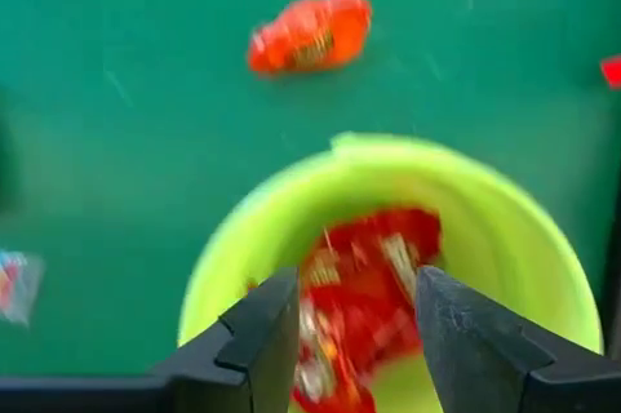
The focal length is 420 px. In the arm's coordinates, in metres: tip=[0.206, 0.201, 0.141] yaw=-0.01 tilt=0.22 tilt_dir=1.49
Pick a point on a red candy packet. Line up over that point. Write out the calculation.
Red candy packet: at (363, 261)
Spot straight below the gripper: (345, 221)
Offset right in the picture ≈ 0.009 m
Offset up in the picture ≈ -0.022 m
Picture right, in the arm's axes = (cos(yaw), sin(yaw)) = (cos(-0.01), sin(-0.01)) = (1.000, -0.010)
Picture up, in the arm's axes = (-sin(yaw), cos(yaw)) = (0.010, 1.000)
Move = offset right × picture right + offset up × picture up = 0.009 × (1.000, -0.010) + (-0.022) × (0.010, 1.000) = (0.009, -0.022) m
Goal = tip + move = (0.206, 0.201) + (0.009, -0.022) = (0.215, 0.179) m
Length of the move = √(0.009² + (-0.022)²) = 0.024 m
Lined up before moving (within 0.02 m)? 0.024 ≥ 0.02, so no
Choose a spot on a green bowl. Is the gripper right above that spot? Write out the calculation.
Green bowl: at (506, 248)
Spot straight below the gripper: (345, 221)
Offset right in the picture ≈ 0.064 m
Offset up in the picture ≈ -0.003 m
Picture right, in the arm's axes = (cos(yaw), sin(yaw)) = (cos(-0.01), sin(-0.01)) = (1.000, -0.010)
Picture up, in the arm's axes = (-sin(yaw), cos(yaw)) = (0.010, 1.000)
Move = offset right × picture right + offset up × picture up = 0.064 × (1.000, -0.010) + (-0.003) × (0.010, 1.000) = (0.064, -0.004) m
Goal = tip + move = (0.206, 0.201) + (0.064, -0.004) = (0.270, 0.197) m
Length of the move = √(0.064² + (-0.004)²) = 0.064 m
Lined up (within 0.02 m)? 0.064 ≥ 0.02, so no
